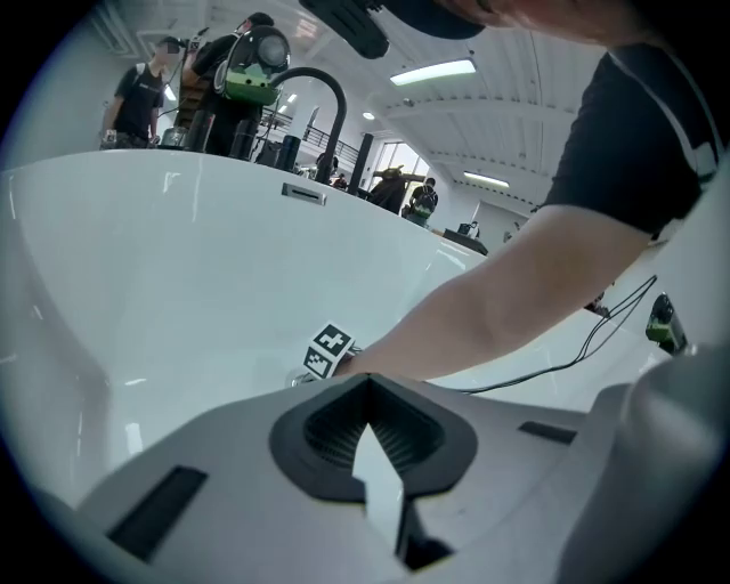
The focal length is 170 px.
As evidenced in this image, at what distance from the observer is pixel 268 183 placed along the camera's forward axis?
0.239 metres

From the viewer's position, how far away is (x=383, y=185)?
1253 millimetres

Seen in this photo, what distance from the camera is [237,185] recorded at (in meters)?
0.210

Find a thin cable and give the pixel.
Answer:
(592, 341)

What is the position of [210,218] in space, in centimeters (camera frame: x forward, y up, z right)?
(20.7, 11.4, -24.6)

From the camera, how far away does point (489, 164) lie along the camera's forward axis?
218.4 cm

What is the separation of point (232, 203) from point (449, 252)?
680 millimetres

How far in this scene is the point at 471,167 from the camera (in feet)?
8.187

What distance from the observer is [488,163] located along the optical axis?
2182 mm

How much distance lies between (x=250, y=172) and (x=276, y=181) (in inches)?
1.82

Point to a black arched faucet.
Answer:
[340,105]

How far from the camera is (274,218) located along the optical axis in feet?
0.891

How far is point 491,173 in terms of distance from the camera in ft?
7.865

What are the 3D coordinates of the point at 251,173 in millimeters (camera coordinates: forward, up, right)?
(216, 187, -183)
